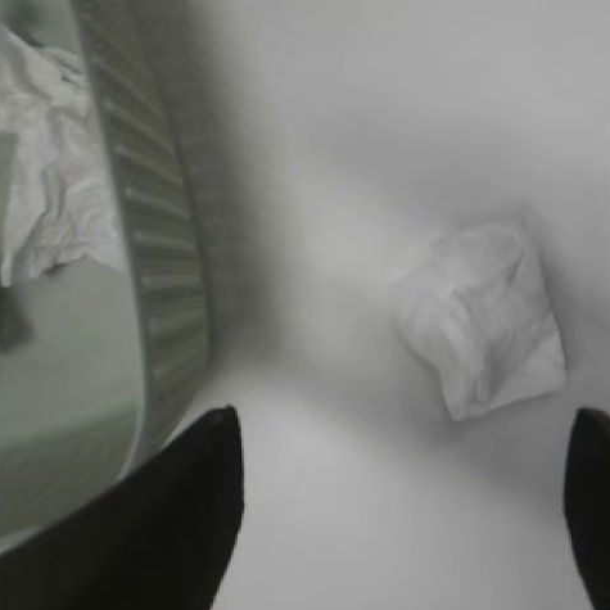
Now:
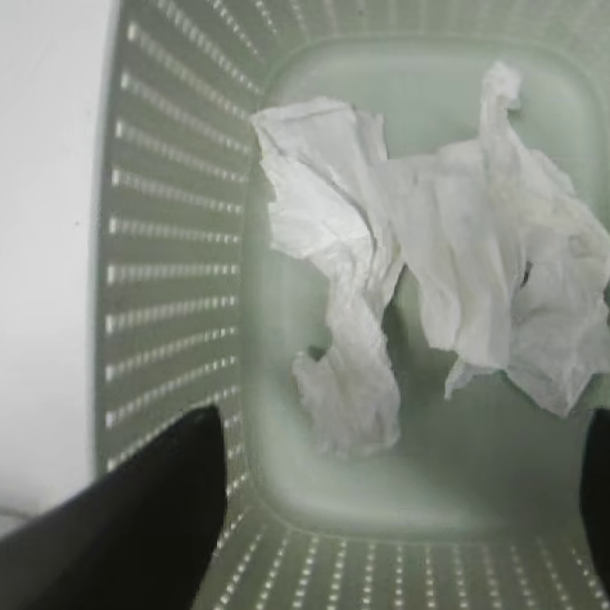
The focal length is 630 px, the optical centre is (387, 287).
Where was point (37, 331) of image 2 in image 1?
out of view
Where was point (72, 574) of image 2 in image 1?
on the gripper
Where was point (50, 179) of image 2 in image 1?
out of view
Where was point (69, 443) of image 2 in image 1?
out of view
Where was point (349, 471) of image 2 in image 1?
out of view
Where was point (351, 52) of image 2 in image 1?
out of view
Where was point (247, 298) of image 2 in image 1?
out of view
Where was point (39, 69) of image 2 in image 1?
out of view
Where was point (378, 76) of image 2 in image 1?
out of view
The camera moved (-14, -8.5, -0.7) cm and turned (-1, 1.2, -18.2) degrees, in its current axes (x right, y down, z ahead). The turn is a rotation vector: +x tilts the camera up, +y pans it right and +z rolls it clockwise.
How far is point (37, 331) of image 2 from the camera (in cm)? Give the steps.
Same point in image 1: out of view, so can't triangulate
Estimated depth ≈ 23.6 cm
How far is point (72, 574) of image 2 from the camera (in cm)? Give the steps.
Same point in image 1: it moves with the camera, so can't triangulate
Estimated depth ≈ 6.9 cm
